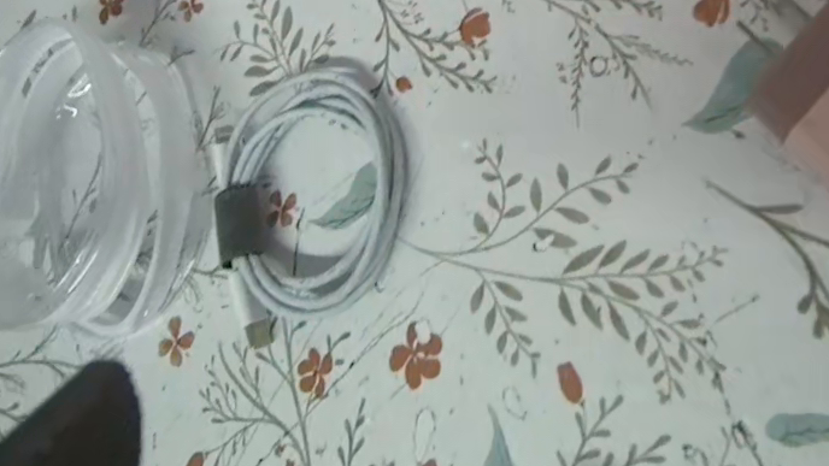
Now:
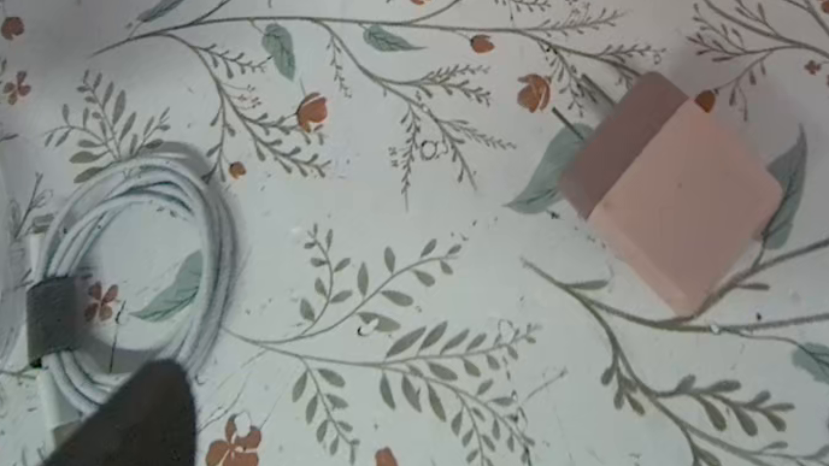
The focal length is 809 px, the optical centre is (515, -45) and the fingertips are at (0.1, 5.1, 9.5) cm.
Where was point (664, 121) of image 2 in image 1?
out of view
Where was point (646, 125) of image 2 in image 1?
out of view
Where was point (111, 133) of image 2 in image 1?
[280, 48]
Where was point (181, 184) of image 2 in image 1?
[350, 98]
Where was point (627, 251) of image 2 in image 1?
[827, 173]
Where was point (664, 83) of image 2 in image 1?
out of view
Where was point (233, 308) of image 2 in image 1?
[408, 219]
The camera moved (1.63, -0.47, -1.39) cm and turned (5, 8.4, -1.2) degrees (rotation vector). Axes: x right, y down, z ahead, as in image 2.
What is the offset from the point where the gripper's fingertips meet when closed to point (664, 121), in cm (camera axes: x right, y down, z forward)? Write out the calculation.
In image 1: out of view, so can't triangulate
Depth ≈ 21.8 cm
Right of the camera ≈ 4.0 cm
Down from the camera ≈ 4.2 cm
From the fingertips = (right, down, depth) − fingertips = (4.0, 4.2, 21.8) − (0.1, 5.1, 9.5) = (3.9, -0.9, 12.3) cm
Between the fingers? no
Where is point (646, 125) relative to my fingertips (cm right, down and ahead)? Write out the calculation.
In image 1: out of view, so can't triangulate
Depth ≈ 21.9 cm
Right of the camera ≈ 3.6 cm
Down from the camera ≈ 4.3 cm
From the fingertips = (right, down, depth) − fingertips = (3.6, 4.3, 21.9) − (0.1, 5.1, 9.5) = (3.5, -0.8, 12.4) cm
Between the fingers? no
